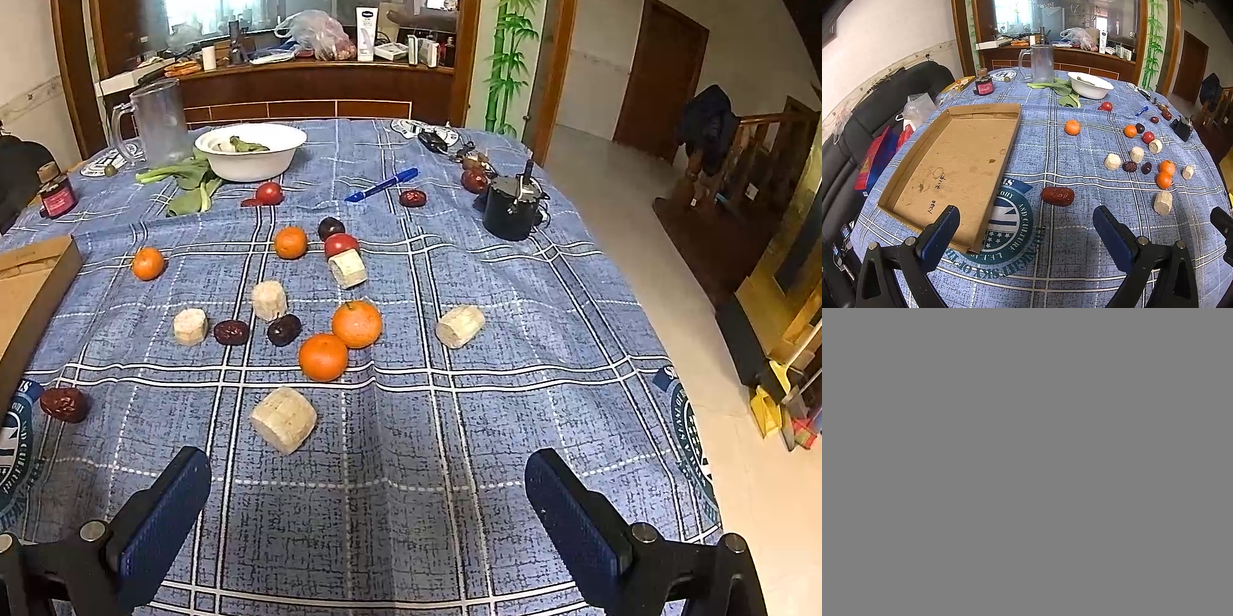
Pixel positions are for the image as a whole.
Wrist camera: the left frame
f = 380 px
Operator: The pale cut chunk at 284,418: how wide?
Robot: That'd be about 3.5 centimetres.
Operator: Please tell me the depth of the pale cut chunk at 284,418 as seen from the camera.
Robot: The camera is 20.7 centimetres from the pale cut chunk at 284,418.
Operator: Tell me the distance between the white bowl at 251,160 and the pale cut chunk at 284,418.
Robot: Looks like 34.8 centimetres.
